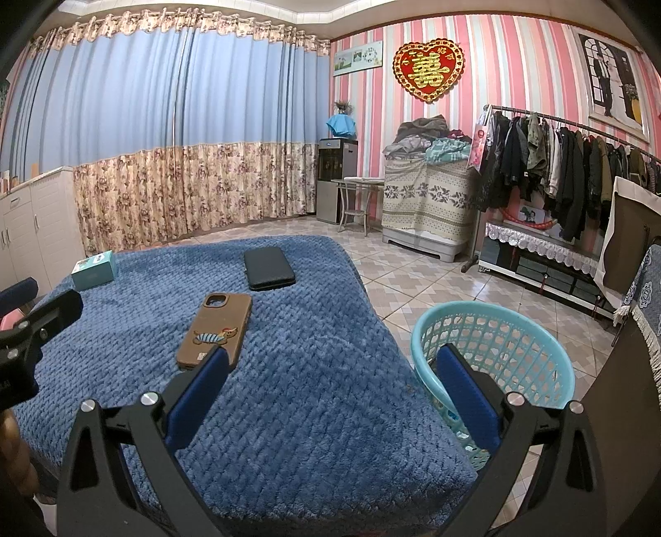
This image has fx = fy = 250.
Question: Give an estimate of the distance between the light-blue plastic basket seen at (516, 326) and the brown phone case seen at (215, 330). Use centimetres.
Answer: 45.8 centimetres.

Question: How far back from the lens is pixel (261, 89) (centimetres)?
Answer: 223.1 centimetres.

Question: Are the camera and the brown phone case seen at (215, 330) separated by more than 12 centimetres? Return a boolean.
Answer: True

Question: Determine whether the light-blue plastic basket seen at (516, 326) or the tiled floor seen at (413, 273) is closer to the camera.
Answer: The light-blue plastic basket.

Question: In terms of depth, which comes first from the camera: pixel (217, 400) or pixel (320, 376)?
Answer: Pixel (217, 400).

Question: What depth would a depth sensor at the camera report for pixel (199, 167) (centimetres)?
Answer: 217.6 centimetres.

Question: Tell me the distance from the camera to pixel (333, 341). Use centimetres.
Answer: 29.5 centimetres.

